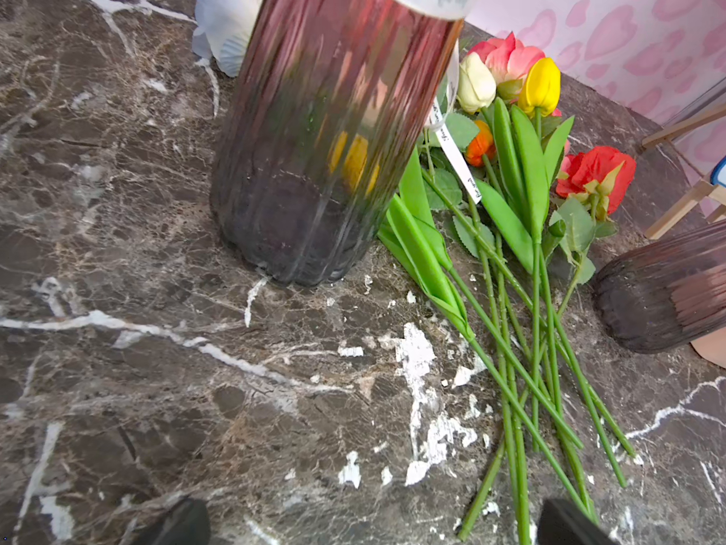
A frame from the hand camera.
Prompt: If the red rose at (590, 166) is nudged a bit to the right in the camera view, does the horizontal gap between it and the orange tulip at (480, 146) shrink?
Response: No

Prompt: Would a gripper nudging the yellow tulip at (540, 91) straight to the image's closest side edge push it right or left?
Response: Right

Prompt: Asked which side of the orange tulip at (480, 146) the red rose at (590, 166) is on, which answer would be a lie, right or left?
Response: Left

Prompt: In photo terms, if a rope tied to the yellow tulip at (540, 91) is pulled rightwards, does the yellow tulip at (540, 91) move away from the centre or toward the centre?
Response: Away from the centre

